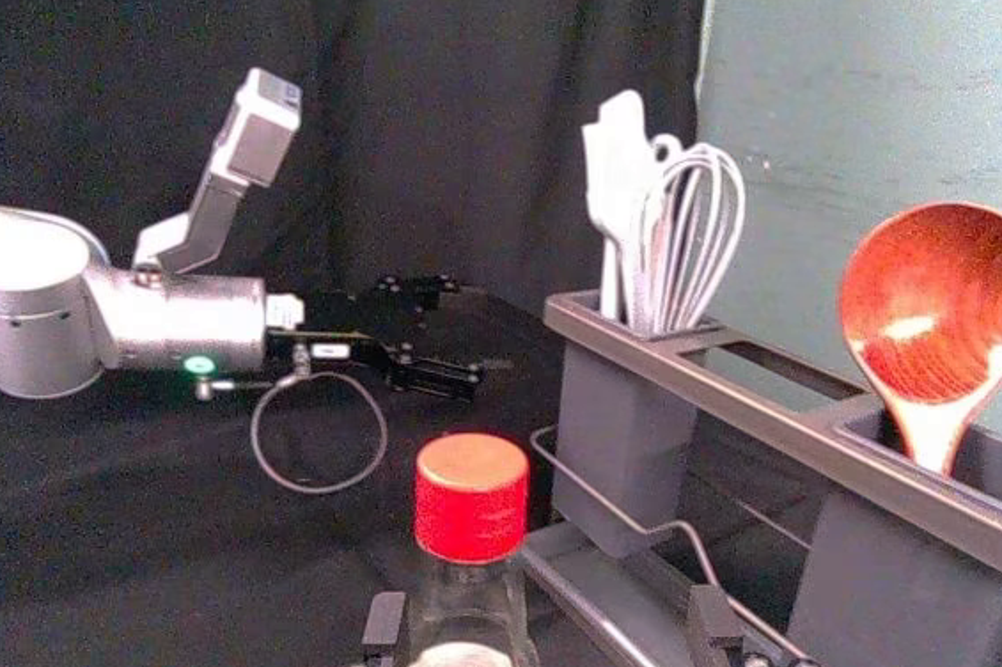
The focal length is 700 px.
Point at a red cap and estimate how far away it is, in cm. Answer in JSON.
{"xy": [472, 476], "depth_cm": 17.6}
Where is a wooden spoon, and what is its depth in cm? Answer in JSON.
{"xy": [946, 282], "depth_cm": 24.3}
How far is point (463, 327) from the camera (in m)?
0.787
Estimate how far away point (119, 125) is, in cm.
71.3
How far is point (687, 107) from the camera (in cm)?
90.7
